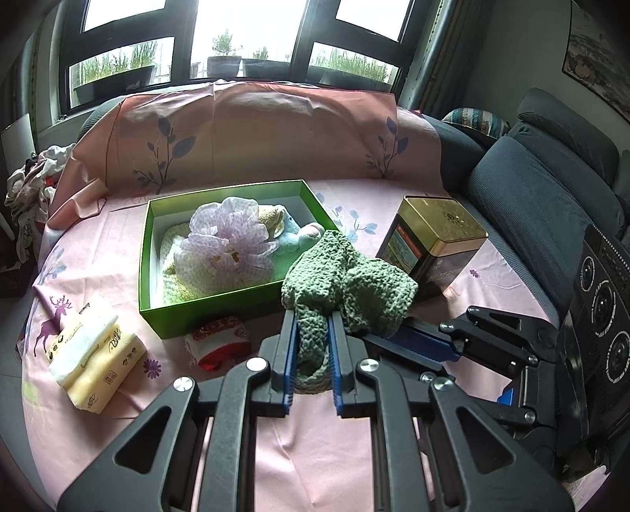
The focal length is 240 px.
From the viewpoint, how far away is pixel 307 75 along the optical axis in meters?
1.017

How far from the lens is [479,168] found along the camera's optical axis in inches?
30.07

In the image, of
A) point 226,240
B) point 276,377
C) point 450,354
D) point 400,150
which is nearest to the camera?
point 276,377

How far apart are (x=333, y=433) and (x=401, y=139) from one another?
720mm

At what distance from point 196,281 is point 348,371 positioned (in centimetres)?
21.8

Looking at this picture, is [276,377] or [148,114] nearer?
[276,377]

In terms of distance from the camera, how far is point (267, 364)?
7.8cm

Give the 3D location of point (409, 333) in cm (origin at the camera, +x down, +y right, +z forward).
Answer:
(4.1, 5.1, 12.0)

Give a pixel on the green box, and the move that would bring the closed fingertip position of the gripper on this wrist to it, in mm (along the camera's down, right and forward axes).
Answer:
(221, 303), offset (15, -102, 113)

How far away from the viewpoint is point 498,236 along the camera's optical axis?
0.686 metres

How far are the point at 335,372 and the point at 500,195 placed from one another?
0.934 metres

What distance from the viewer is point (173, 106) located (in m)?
0.400

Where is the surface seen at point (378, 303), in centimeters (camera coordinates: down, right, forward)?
(2.3, 3.1, 11.8)

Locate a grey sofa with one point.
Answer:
[551,188]

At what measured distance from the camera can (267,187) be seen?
0.395 m

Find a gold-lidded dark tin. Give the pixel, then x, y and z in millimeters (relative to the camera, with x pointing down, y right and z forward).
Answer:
(433, 243), at (-17, 141, 266)

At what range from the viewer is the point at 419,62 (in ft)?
3.122

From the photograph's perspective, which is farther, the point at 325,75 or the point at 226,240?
the point at 325,75

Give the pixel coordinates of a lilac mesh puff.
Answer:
(225, 243)

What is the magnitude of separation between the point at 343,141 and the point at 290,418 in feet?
2.014

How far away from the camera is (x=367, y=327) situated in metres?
0.117

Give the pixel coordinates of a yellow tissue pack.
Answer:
(95, 362)
